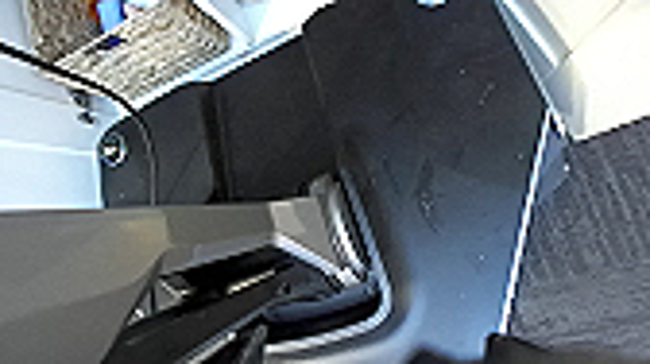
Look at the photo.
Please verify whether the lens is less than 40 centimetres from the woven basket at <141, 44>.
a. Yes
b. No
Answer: b. No
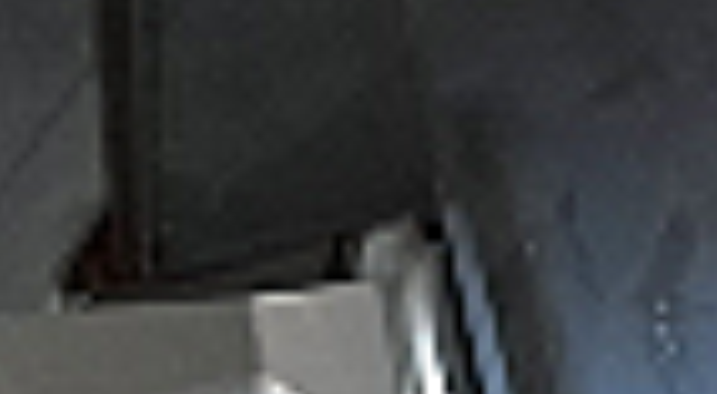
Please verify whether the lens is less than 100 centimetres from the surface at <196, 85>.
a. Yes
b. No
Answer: a. Yes
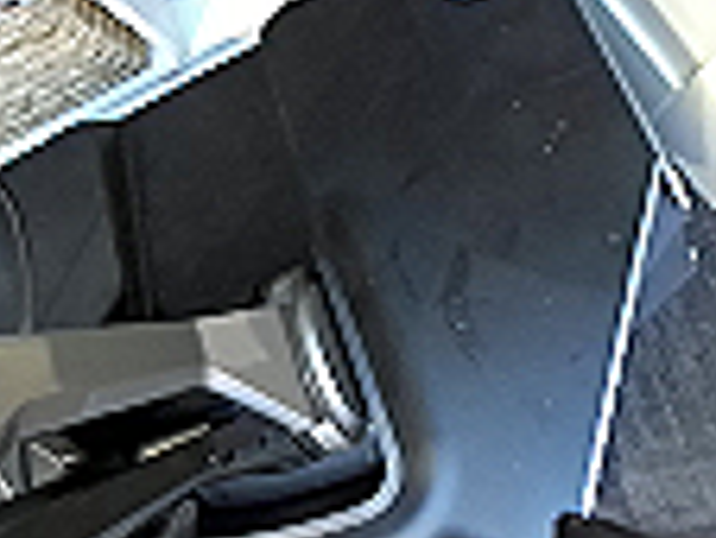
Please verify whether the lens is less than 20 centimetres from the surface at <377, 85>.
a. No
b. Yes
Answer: a. No
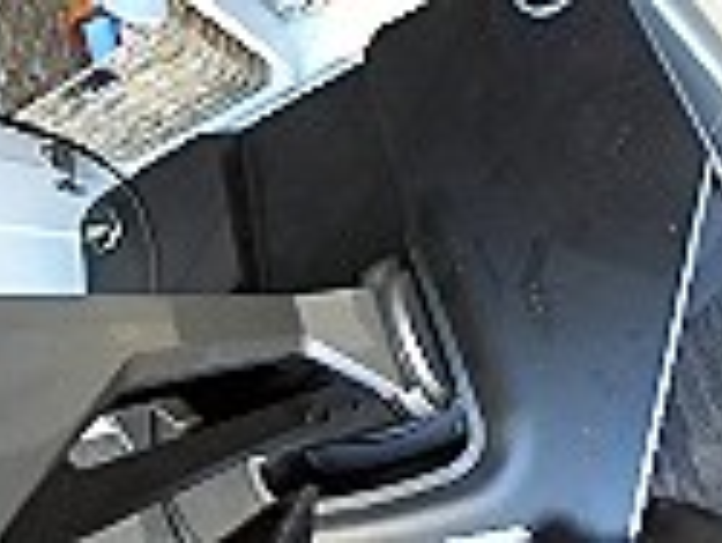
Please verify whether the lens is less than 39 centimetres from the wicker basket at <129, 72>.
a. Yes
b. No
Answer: b. No
